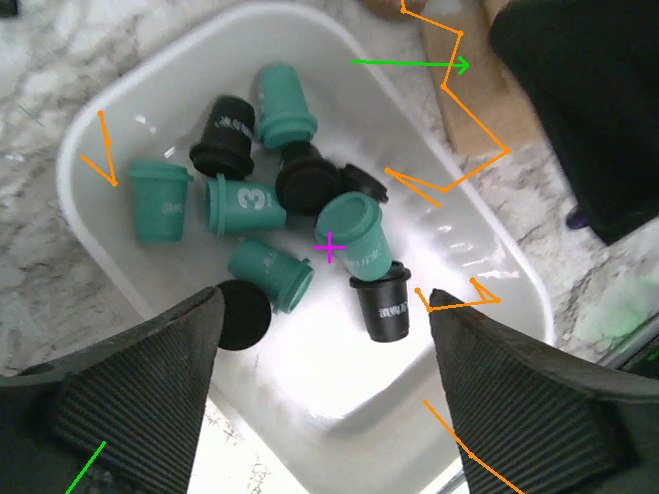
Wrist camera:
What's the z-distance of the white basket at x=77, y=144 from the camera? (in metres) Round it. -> about 0.18 metres
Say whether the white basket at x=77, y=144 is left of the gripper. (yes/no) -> yes
